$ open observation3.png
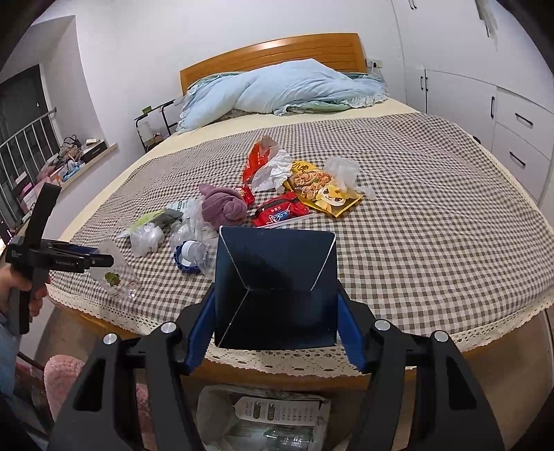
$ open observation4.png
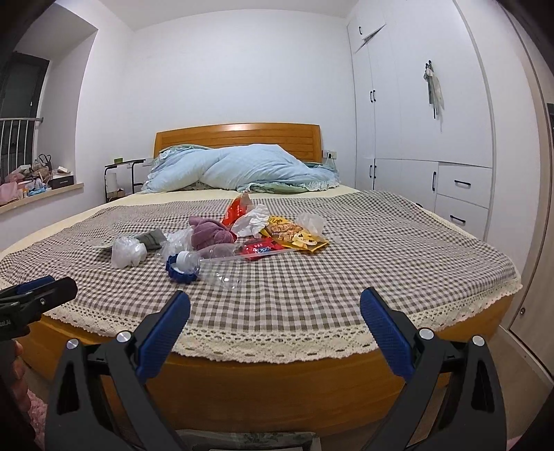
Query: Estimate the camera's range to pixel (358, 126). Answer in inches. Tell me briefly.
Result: 80.3 inches from the camera.
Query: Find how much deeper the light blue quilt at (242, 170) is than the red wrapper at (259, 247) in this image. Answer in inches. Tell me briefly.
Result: It's 34.9 inches farther away.
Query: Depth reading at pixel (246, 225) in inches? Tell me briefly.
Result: It's roughly 20.2 inches from the lens.
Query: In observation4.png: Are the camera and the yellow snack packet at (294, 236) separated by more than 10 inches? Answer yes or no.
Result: yes
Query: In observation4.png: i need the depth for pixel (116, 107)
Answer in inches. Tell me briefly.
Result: Estimated at 67.5 inches.
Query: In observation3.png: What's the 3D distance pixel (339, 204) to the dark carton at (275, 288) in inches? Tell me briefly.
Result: My estimate is 10.7 inches.
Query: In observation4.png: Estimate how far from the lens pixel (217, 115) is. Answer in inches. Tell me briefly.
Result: It's 77.8 inches away.
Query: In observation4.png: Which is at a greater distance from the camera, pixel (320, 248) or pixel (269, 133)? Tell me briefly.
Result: Pixel (269, 133) is the more distant one.
